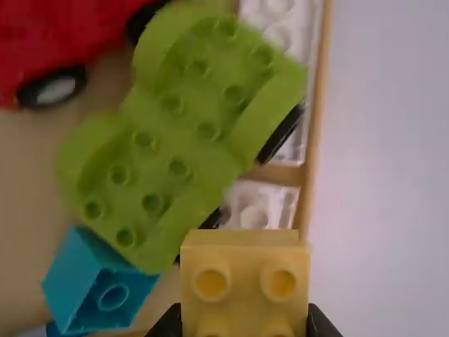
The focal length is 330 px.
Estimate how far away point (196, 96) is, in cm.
11.5
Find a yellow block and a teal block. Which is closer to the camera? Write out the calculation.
Yellow block: pixel (246, 308), depth ≈ 8.5 cm
Teal block: pixel (99, 288), depth ≈ 13.1 cm
Compare the depths: 8.5 < 13.1
Closer to the camera: yellow block
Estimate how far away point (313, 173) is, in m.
0.140
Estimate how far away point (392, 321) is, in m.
0.170
